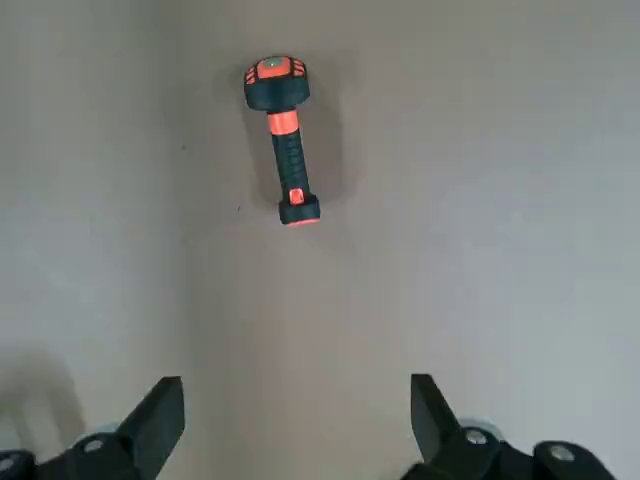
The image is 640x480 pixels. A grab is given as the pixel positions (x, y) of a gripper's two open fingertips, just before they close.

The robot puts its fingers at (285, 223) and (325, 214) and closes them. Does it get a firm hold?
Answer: No

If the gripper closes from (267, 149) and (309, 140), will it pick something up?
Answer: Yes

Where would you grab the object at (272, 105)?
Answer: [[265, 146], [310, 141]]

